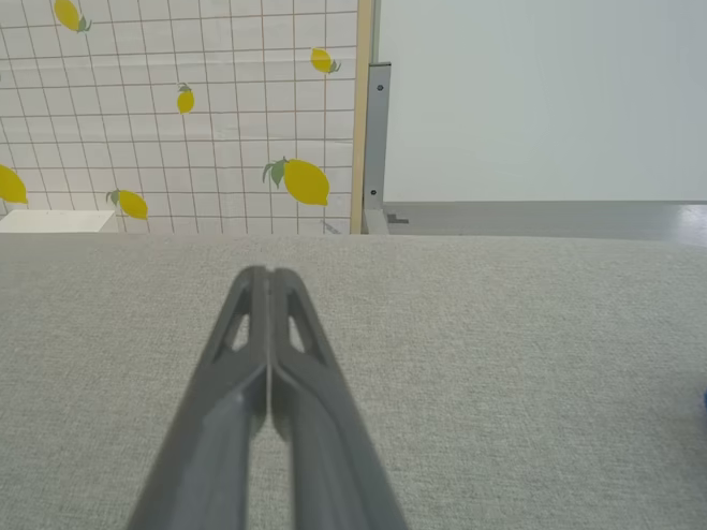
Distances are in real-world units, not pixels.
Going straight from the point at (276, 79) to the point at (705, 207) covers 0.930 metres.
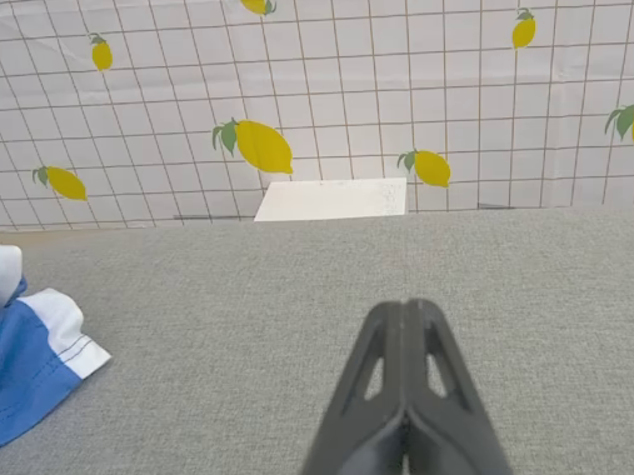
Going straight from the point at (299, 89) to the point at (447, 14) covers 0.229 metres.
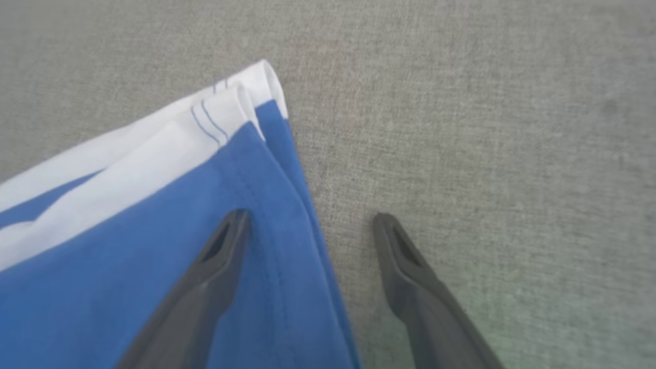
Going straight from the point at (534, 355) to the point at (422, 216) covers 0.047 metres.
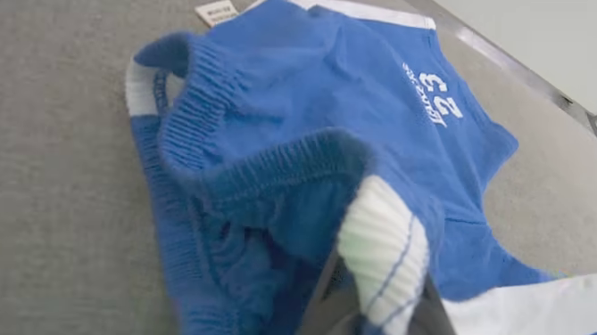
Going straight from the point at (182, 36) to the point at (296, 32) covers 0.078 metres.
